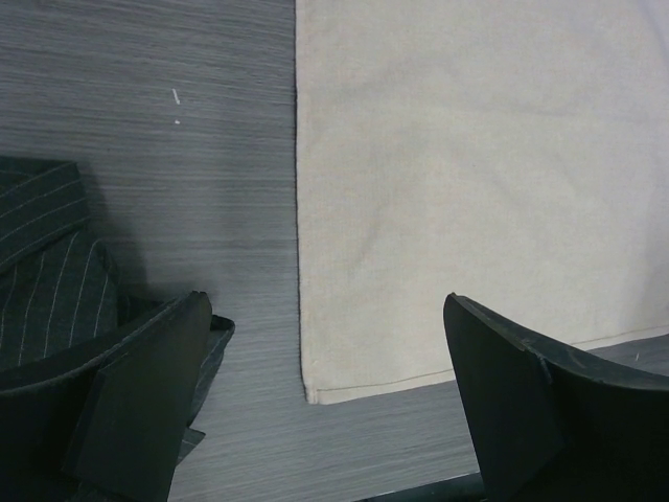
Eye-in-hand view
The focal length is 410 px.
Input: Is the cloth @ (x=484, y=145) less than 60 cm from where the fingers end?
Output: Yes
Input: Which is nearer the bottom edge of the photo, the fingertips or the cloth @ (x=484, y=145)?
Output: The fingertips
